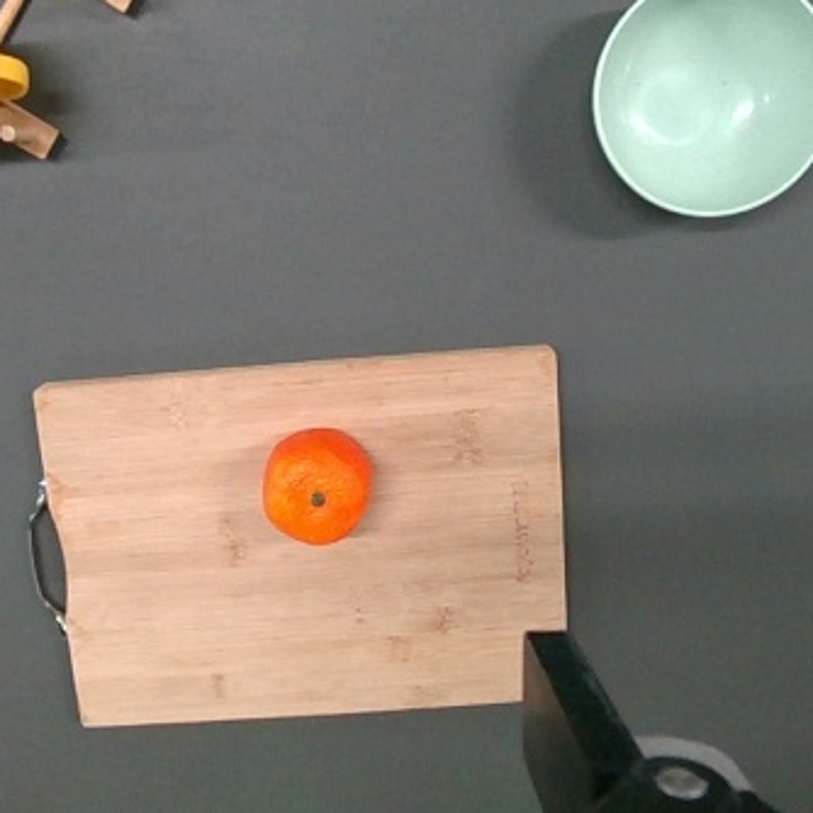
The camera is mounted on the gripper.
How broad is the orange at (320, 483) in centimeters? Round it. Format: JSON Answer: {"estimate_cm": 6}
